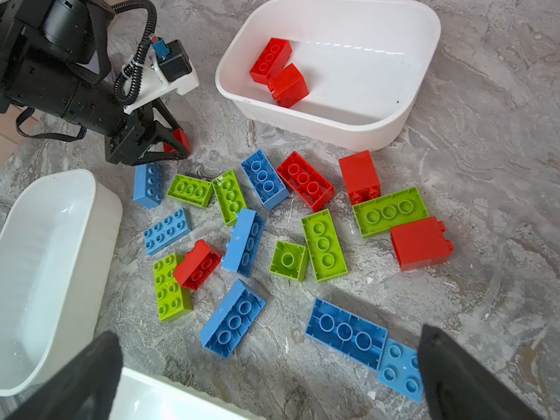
[request] Compute the distance along the gripper's forward axis from the finger tips to the blue brick at 236,313. I need it in centimeters. Tell me briefly.
[reply] That'd be 14.6cm.
[request] Find the distance between the green brick at 323,244 and the camera. I need it in centimeters. Tell me briefly.
[reply] It's 31.0cm away.
[request] Please report the left/right offset of the green brick at 323,244 from the gripper. I need it in centimeters. Tell me briefly.
[reply] About 6.2cm to the right, I think.
[request] To center the gripper on the blue brick at 236,313, go left or right? Tell me briefly.
[reply] Easy: left.
